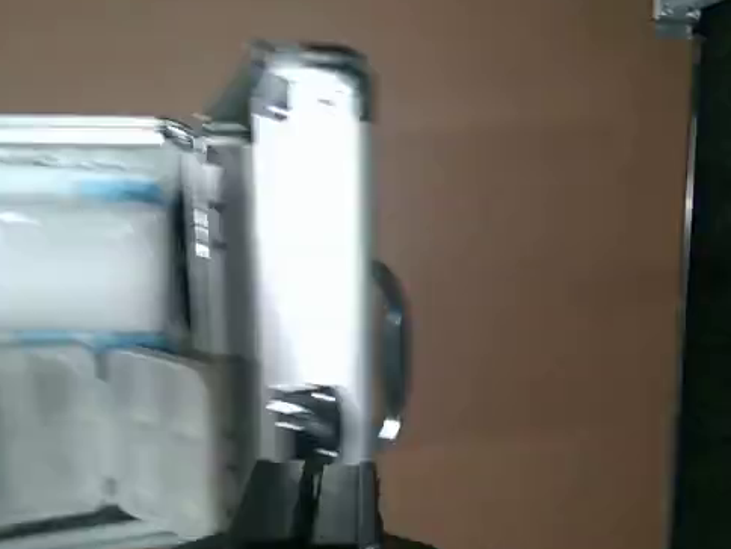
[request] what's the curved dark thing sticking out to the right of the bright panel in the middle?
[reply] it looks like a carrying handle on the side of the case.
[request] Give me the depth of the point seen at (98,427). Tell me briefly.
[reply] Roughly 0.349 metres.
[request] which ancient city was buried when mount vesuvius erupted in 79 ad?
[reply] pompeii was buried by the eruption, along with nearby herculaneum.
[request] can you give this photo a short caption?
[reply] blurry wrist-camera view of an open silver case
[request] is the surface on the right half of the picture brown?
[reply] yes, it's brown
